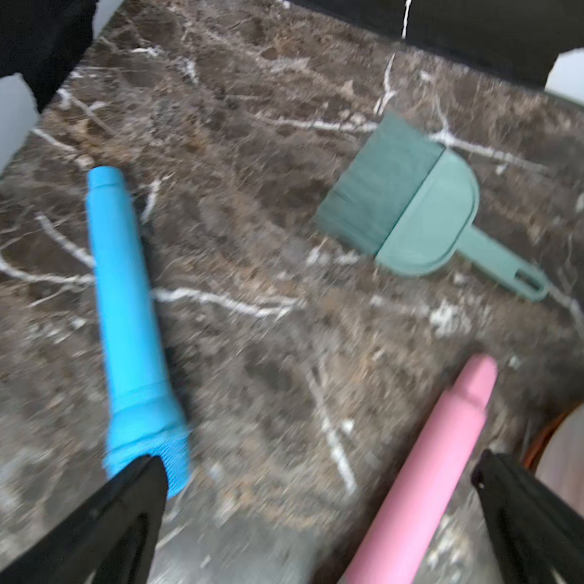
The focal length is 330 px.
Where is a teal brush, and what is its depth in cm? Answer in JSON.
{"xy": [398, 208], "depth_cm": 28.5}
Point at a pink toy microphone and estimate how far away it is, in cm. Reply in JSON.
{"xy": [389, 556], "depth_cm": 20.1}
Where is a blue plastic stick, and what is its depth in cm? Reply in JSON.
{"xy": [149, 420], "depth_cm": 20.2}
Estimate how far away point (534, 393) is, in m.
0.258
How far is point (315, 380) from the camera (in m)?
0.253
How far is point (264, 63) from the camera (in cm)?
32.8
